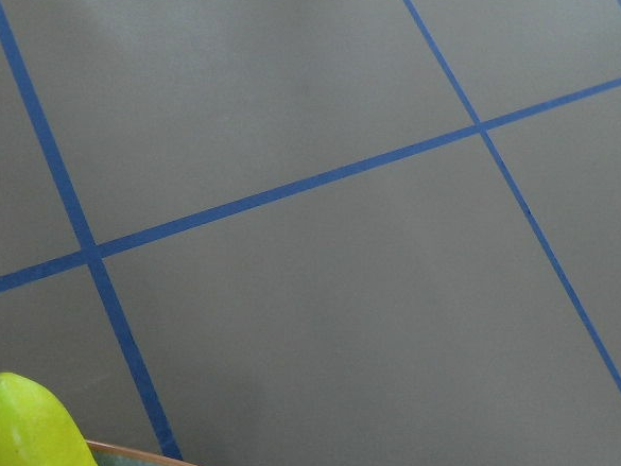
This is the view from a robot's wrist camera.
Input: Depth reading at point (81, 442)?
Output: 23.7 cm
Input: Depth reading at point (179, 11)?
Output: 43.3 cm
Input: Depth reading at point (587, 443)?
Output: 44.7 cm
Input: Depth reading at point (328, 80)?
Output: 47.1 cm
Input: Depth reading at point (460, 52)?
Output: 55.6 cm
